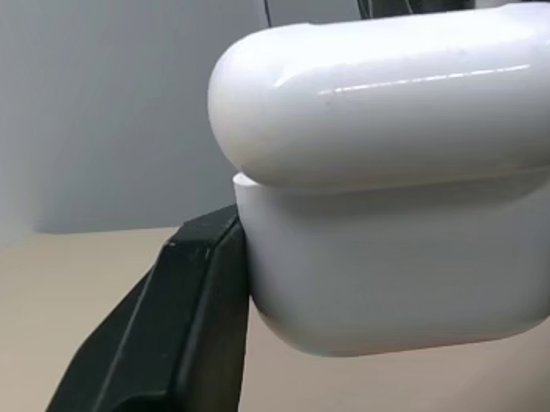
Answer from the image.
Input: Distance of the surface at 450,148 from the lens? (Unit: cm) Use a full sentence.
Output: Measured from the camera, the surface at 450,148 is 7.0 cm away.
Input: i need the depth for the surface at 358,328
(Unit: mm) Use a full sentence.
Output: The depth of the surface at 358,328 is 89 mm.
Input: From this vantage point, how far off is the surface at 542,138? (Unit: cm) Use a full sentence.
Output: The z-distance from the camera to the surface at 542,138 is 6.9 cm.
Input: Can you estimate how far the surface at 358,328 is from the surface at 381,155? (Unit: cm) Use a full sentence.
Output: Measured point to point, the surface at 381,155 and the surface at 358,328 are 3.0 cm apart.
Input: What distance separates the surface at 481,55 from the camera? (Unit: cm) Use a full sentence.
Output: From the viewpoint of this photo, the surface at 481,55 is 6.8 cm away.
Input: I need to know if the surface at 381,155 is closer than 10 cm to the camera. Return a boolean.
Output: true
